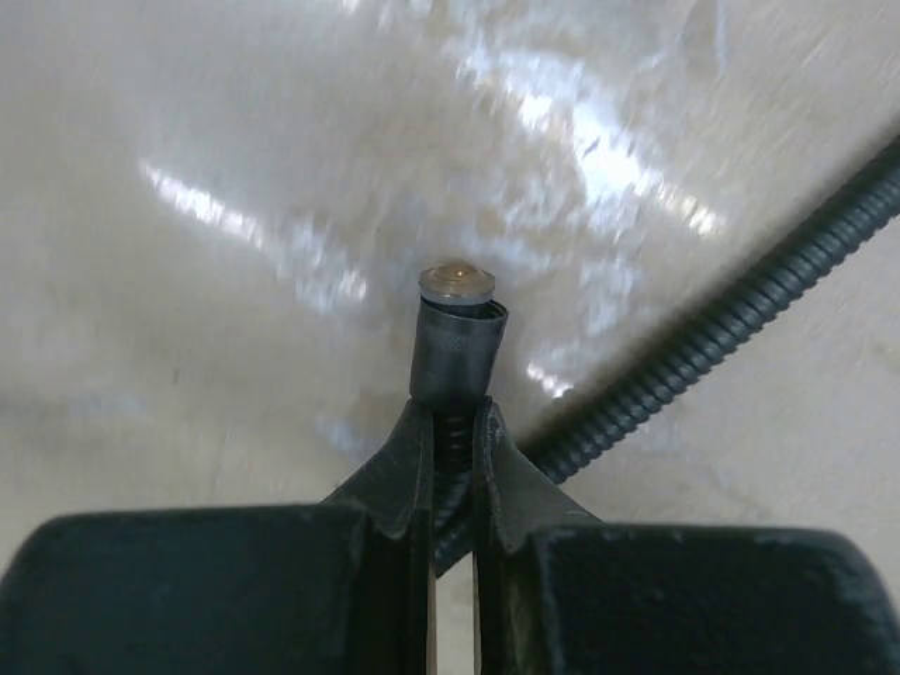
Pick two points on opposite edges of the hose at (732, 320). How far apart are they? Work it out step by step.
Physical size ≈ 1.4 cm
Opposite edges: (714, 298), (748, 340)
Size in the image = √((748 - 714)² + (340 - 298)²) = 54 px
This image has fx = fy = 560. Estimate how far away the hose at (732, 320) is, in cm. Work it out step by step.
Depth = focal length × physical size / size in the image = 560 × 1.4 / 54 = 14.5 cm
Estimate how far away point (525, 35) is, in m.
0.12
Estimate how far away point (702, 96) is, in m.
0.13
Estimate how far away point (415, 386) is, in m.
0.14
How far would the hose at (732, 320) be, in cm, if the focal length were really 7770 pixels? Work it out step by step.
Depth = focal length × physical size / size in the image = 7770 × 1.4 / 54 = 201.4 cm
